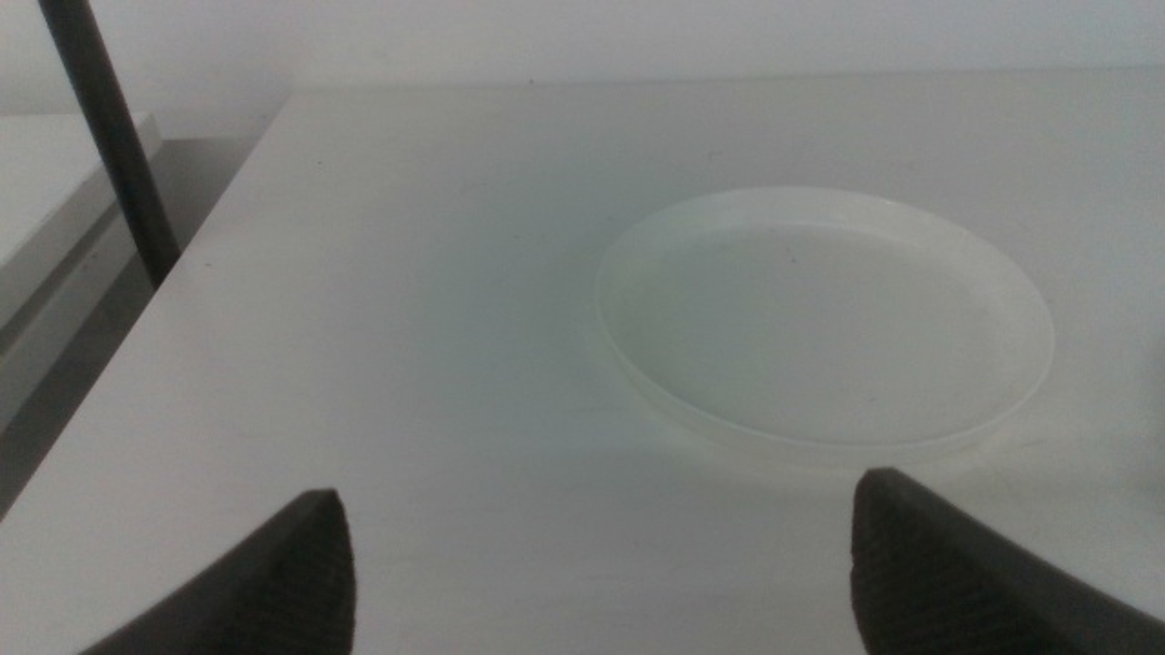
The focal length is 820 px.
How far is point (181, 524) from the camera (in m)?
0.290
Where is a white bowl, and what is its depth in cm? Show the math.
Location: (829, 319)
Endpoints: (598, 276), (1047, 370)
Size in pixels = √((1047 − 598)² + (370 − 276)²) = 459 px
Real size ≈ 19.1 cm
Depth = focal length × real size / size in pixels = 820 × 19.1 / 459 = 34.1 cm
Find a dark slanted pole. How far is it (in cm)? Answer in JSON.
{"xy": [110, 137], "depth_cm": 38.4}
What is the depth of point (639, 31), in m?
0.592
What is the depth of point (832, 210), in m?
0.432
